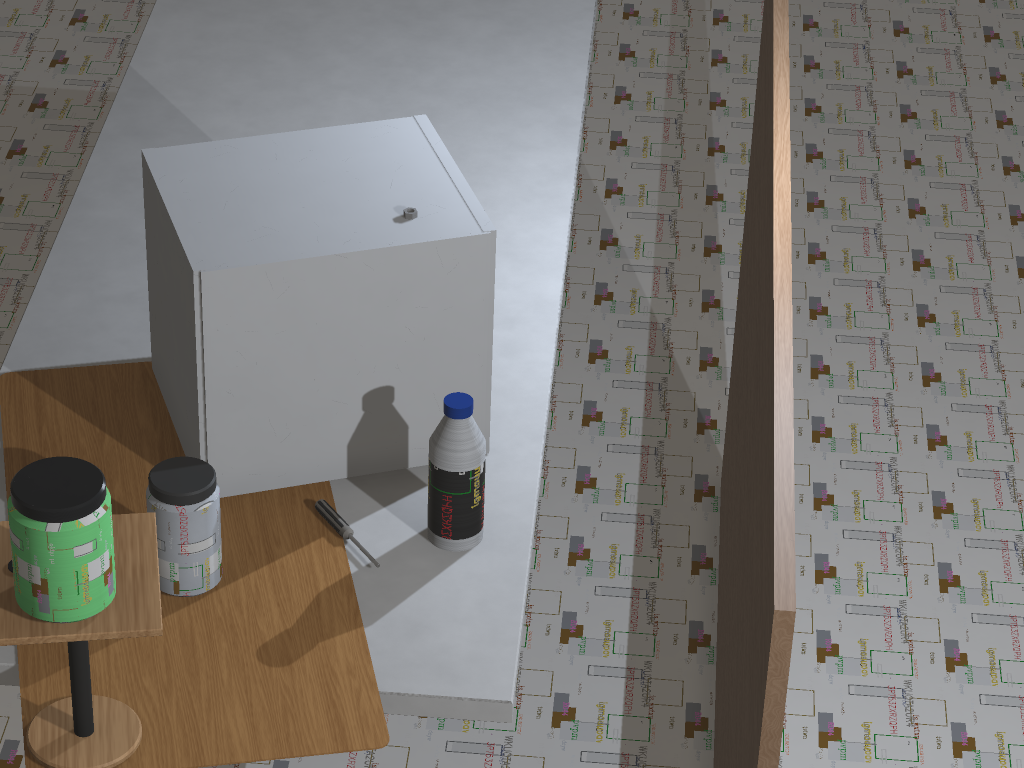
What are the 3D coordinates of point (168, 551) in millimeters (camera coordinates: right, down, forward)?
(-339, 165, 2733)

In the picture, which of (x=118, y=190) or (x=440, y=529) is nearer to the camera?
(x=440, y=529)

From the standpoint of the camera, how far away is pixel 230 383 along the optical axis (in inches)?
111.65

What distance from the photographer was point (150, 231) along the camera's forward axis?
2978mm

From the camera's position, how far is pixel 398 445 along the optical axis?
294.6 cm

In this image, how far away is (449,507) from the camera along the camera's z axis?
2819mm

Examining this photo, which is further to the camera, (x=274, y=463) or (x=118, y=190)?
(x=118, y=190)

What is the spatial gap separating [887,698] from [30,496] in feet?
6.33

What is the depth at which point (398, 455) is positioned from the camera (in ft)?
9.69

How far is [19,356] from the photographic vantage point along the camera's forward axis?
312.6 centimetres

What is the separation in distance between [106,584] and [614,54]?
11.213 ft

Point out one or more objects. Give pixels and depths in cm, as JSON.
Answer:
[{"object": "screwdriver", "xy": [340, 526], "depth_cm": 285.5}, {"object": "jar", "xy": [186, 525], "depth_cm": 271.3}]

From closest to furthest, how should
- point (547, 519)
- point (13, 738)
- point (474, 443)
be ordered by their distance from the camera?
point (474, 443) < point (13, 738) < point (547, 519)

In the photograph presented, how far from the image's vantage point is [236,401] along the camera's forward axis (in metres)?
2.85

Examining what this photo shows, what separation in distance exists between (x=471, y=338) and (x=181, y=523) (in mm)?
385

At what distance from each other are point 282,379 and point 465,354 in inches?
7.76

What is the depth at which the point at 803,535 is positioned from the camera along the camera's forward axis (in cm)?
432.9

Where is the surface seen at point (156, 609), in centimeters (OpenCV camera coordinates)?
(-31.4, 19.9, 244.4)
